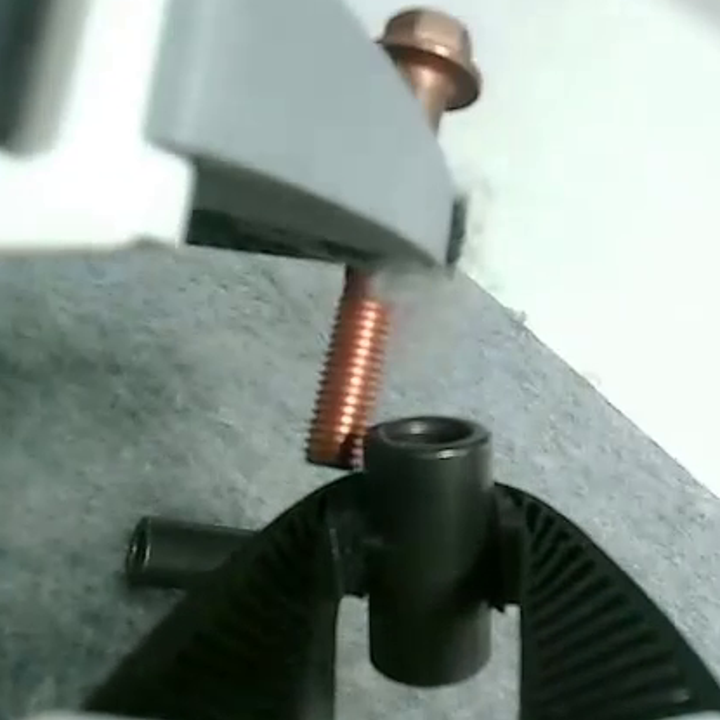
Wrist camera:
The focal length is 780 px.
**Can u tell how long the dark metal sleeve at pixel (427, 504) is
I need it in meters.**
0.038 metres

**how wide would u say the dark metal sleeve at pixel (427, 504) is
I need it in meters.**
0.017 metres

**i need the depth for the dark metal sleeve at pixel (427, 504)
I need it in meters.**
0.107 metres

